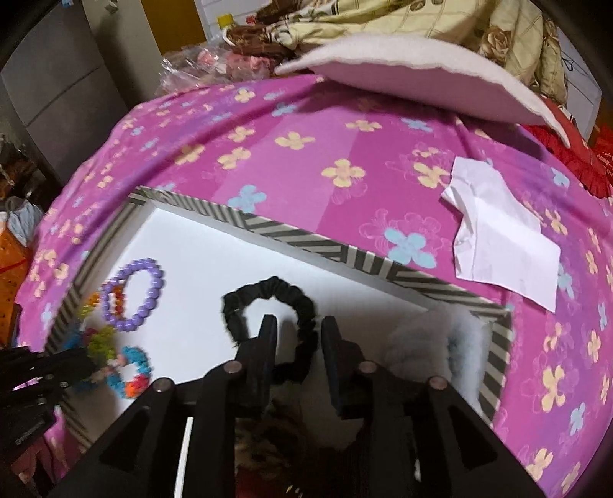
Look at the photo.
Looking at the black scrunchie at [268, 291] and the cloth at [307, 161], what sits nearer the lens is the black scrunchie.
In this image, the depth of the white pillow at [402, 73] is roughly 19cm.
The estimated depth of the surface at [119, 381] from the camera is 13cm.
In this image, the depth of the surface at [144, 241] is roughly 20cm.
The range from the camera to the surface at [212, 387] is 6cm.
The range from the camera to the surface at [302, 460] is 9cm.
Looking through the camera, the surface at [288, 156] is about 24cm away.
